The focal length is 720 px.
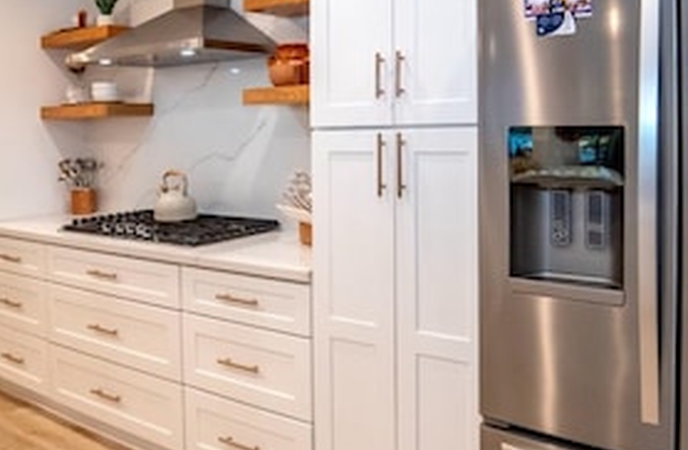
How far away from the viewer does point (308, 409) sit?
2520 mm

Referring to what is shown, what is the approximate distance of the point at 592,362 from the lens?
174cm

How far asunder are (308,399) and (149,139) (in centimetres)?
208

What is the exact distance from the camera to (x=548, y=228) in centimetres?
187

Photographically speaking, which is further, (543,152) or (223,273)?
(223,273)

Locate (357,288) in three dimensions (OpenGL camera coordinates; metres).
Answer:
(0.04, -0.19, -2.32)

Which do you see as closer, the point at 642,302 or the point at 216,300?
the point at 642,302

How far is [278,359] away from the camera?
2.58 metres

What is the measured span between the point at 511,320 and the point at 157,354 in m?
1.69

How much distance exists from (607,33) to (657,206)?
16.0 inches

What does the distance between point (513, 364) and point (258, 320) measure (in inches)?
41.4

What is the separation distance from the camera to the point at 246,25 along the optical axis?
321cm

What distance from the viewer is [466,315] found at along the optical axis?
2116 mm

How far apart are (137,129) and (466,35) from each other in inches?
101

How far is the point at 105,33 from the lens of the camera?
3.77 meters

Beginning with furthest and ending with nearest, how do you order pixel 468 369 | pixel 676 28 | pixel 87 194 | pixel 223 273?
pixel 87 194 > pixel 223 273 > pixel 468 369 > pixel 676 28

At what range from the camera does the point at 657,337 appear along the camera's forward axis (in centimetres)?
165

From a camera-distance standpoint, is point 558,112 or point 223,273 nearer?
point 558,112

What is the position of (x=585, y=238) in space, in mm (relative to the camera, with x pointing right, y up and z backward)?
(595, -28, -1827)

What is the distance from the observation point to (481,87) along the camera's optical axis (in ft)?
6.09

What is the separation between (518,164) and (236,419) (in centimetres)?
152

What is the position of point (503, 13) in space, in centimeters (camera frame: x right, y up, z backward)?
(40, 54, -179)

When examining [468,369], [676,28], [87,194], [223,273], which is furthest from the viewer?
[87,194]
